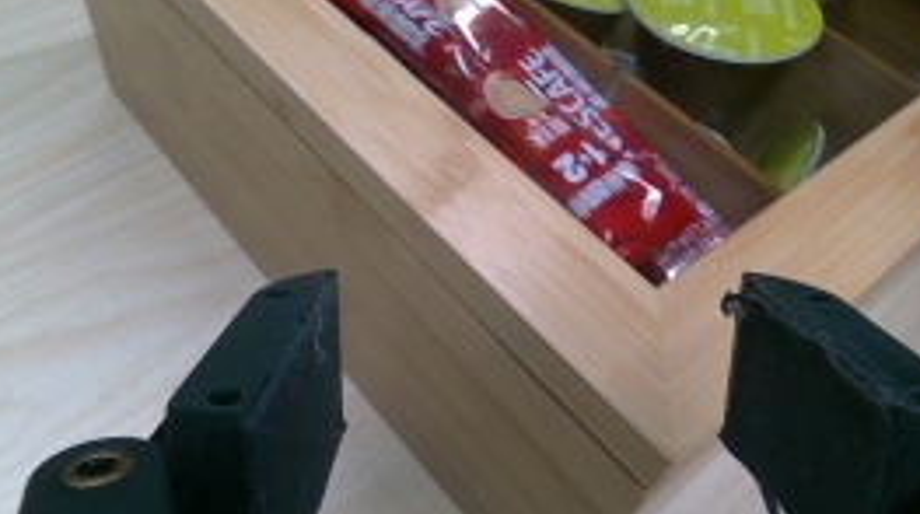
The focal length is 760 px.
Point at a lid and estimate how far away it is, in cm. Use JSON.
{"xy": [715, 1], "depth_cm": 20.5}
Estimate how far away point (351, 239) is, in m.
0.166
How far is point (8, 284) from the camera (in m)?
0.216
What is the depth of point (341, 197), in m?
0.159
